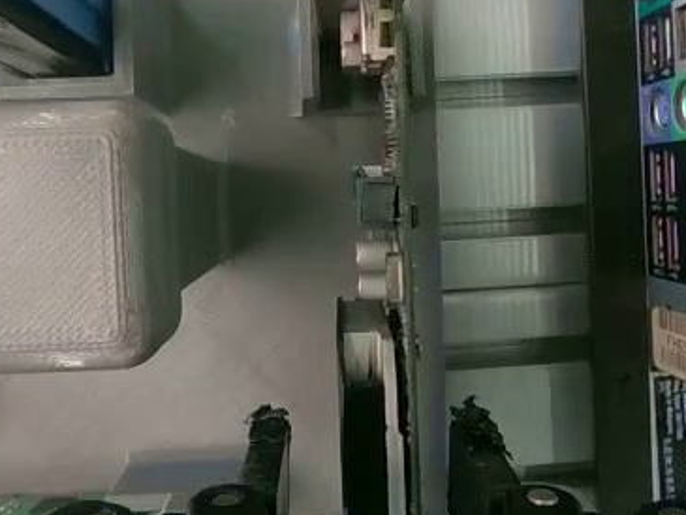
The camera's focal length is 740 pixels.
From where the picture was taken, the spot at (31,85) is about 176 mm away.
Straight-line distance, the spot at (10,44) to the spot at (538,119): 148 mm.
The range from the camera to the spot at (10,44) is 143 mm.
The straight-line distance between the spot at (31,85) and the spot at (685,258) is 169 mm.
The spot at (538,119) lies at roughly 222 mm from the camera.
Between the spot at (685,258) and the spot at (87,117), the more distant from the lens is the spot at (685,258).
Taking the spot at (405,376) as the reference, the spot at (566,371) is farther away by 83 mm.
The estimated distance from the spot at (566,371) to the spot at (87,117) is 187 mm.
